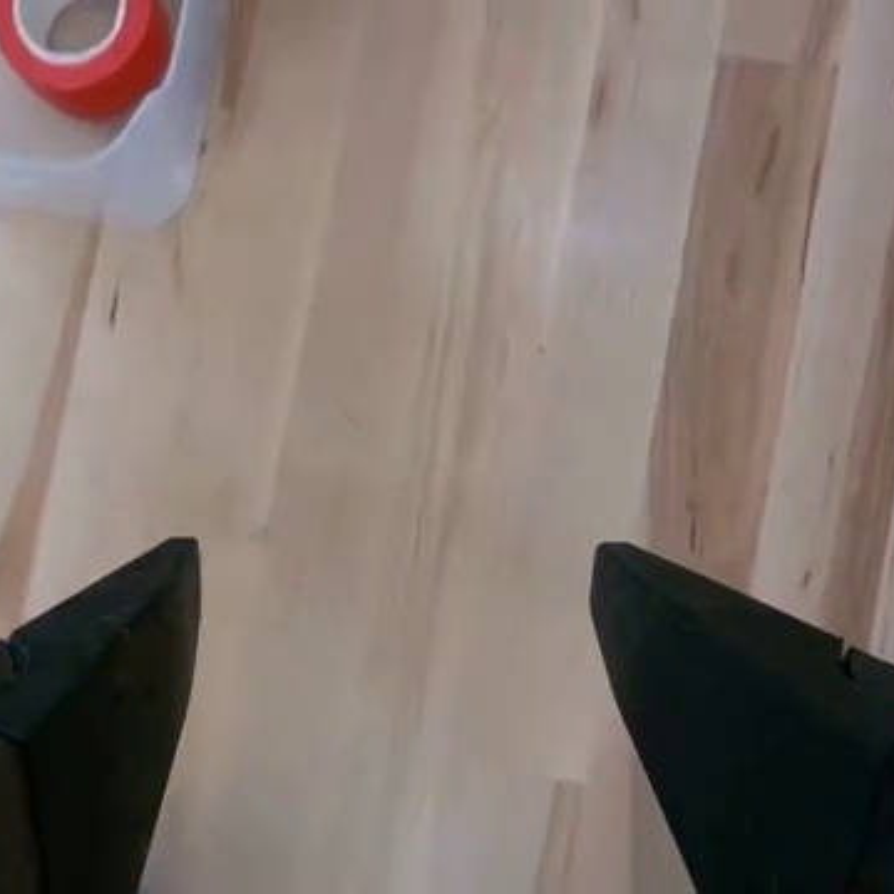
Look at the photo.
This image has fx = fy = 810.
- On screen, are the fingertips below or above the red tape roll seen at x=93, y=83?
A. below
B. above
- A
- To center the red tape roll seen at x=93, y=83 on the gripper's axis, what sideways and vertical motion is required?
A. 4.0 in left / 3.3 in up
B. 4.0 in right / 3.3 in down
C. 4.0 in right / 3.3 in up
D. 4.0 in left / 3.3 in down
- A
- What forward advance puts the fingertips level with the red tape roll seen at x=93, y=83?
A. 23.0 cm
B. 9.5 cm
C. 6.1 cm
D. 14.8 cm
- A
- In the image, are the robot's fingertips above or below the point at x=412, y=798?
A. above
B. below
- A
